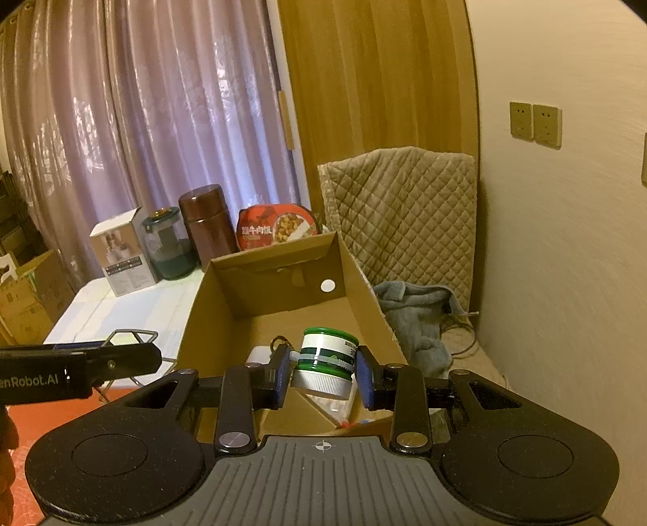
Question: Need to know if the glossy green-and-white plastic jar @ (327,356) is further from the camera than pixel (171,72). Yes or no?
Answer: No

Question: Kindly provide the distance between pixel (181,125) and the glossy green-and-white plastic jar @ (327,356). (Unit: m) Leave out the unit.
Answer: 1.578

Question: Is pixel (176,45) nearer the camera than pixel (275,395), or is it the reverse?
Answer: pixel (275,395)

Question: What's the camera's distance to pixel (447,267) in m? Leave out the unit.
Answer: 0.793

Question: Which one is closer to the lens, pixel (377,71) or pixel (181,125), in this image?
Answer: pixel (377,71)

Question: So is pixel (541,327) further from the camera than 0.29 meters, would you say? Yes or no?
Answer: Yes

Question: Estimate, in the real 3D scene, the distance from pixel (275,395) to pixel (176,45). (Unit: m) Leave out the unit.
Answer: 1.695

